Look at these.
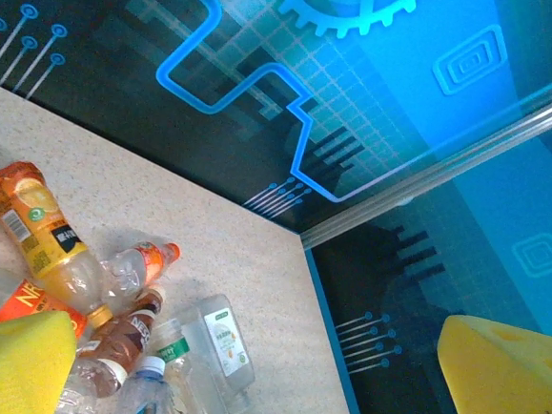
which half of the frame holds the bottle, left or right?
Left
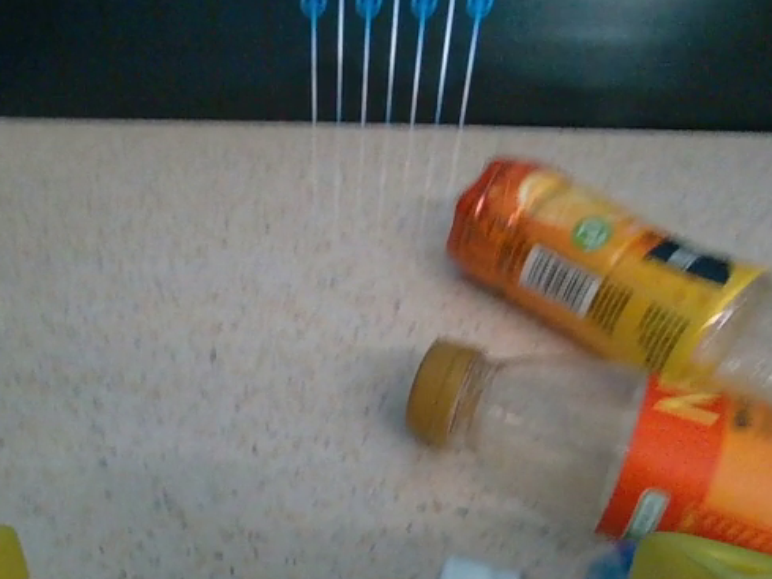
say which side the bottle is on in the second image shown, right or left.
Right
